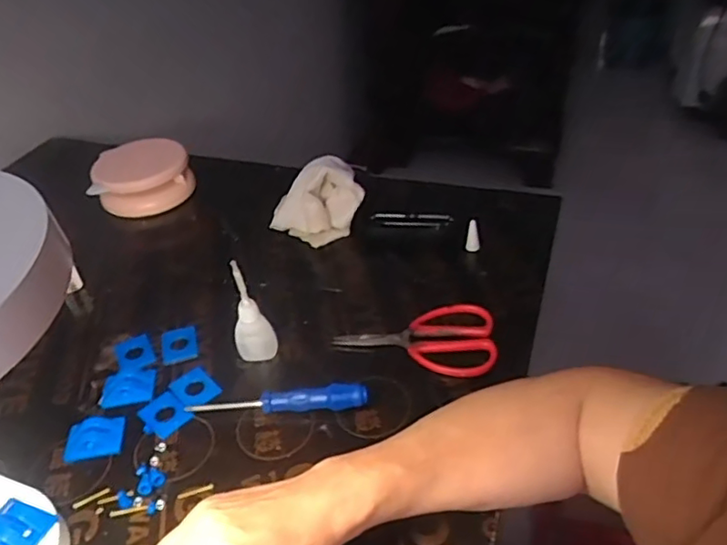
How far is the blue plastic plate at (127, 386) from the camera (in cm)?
52.9
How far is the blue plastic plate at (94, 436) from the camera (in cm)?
48.5
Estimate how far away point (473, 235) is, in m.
0.635
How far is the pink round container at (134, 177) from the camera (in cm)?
76.8
